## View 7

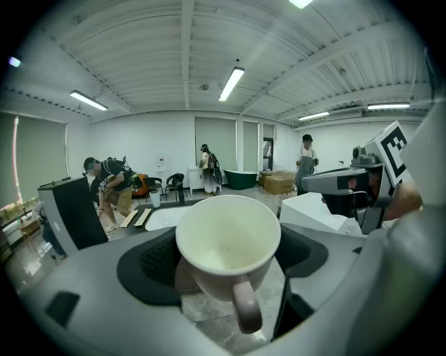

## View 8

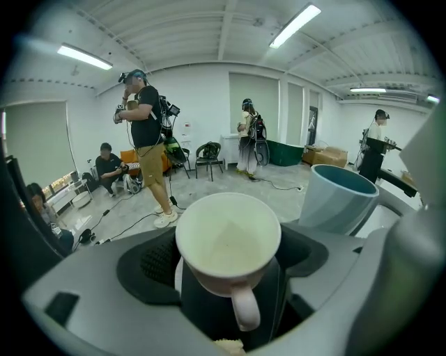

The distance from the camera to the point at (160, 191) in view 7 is 2.91 m.
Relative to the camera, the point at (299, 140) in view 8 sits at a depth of 3.06 m.
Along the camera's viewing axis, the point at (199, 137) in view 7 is 3.39 m out.
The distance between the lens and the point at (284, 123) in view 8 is 2.68 m.
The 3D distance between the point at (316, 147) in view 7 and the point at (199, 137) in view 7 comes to 4.86 m.
